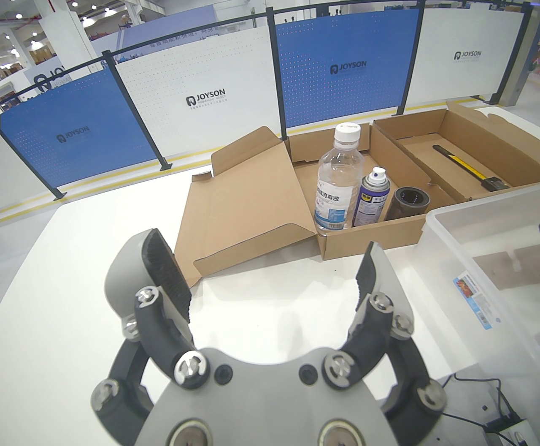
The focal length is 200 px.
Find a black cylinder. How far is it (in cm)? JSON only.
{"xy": [407, 203], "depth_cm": 29.7}
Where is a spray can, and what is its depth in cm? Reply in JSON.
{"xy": [371, 196], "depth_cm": 30.4}
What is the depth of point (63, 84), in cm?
170.1
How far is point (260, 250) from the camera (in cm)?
29.6
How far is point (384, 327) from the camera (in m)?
0.07
